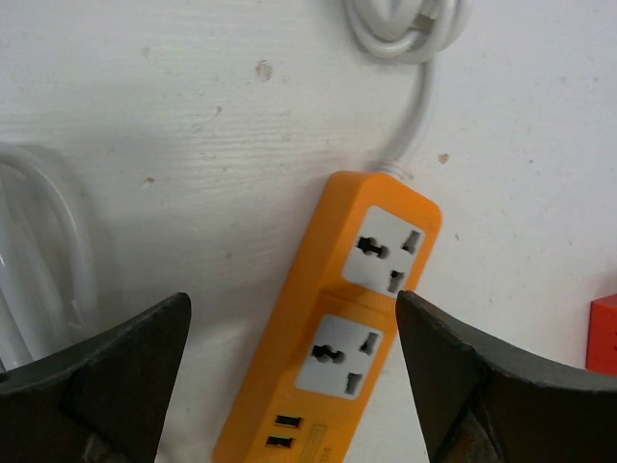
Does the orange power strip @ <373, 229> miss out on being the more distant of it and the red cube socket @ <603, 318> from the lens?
Yes

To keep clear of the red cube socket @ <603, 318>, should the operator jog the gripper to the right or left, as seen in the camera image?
Left

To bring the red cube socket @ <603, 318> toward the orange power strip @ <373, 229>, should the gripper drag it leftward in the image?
Yes

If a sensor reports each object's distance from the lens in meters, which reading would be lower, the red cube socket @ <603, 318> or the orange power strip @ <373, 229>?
The orange power strip

